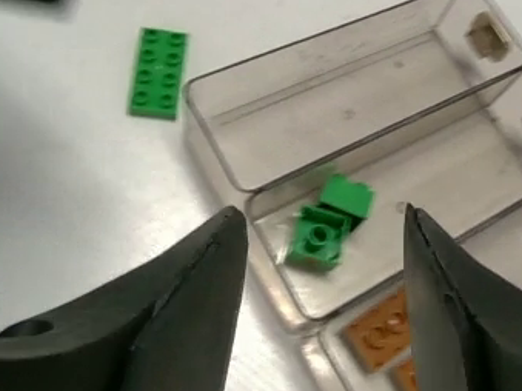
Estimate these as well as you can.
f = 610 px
Query: Not the length, the width: how wide is the dark green square lego located at [322, 230]? [inches] Reply in plain English.
Result: The estimated width of the dark green square lego located at [322, 230] is 1.2 inches.
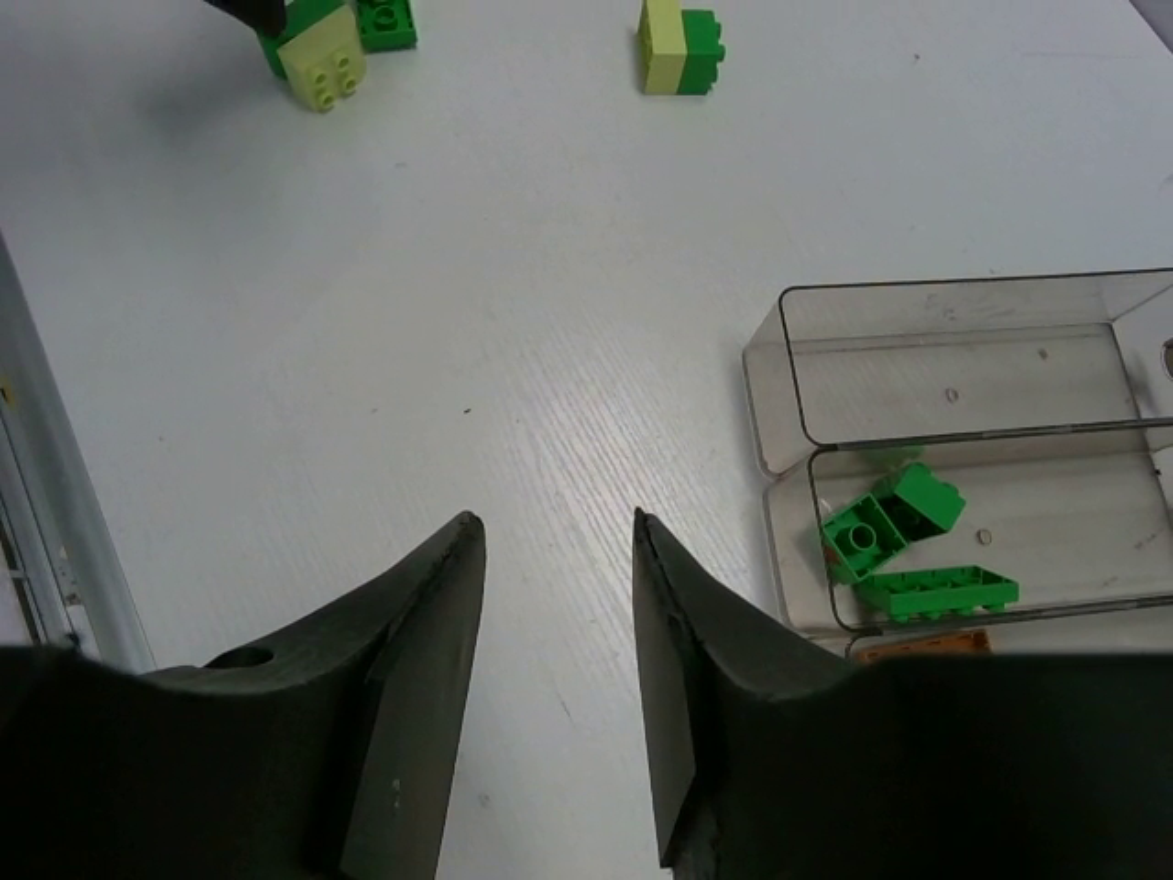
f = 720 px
Query: Not the length, the width: how wide is the green lego located at [862, 539]? [inches] Reply in plain English.
Result: The estimated width of the green lego located at [862, 539] is 1.5 inches.
